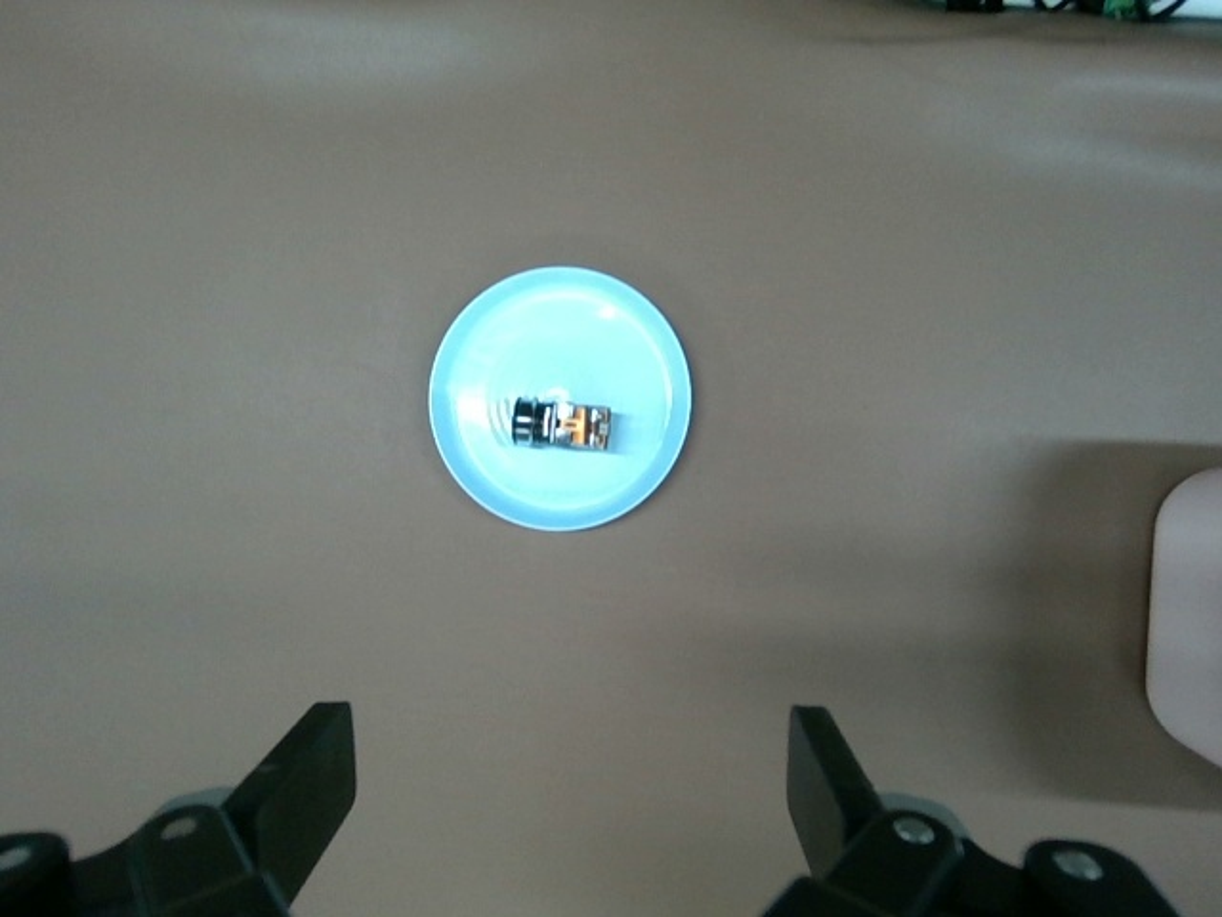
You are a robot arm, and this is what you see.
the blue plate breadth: 185 mm
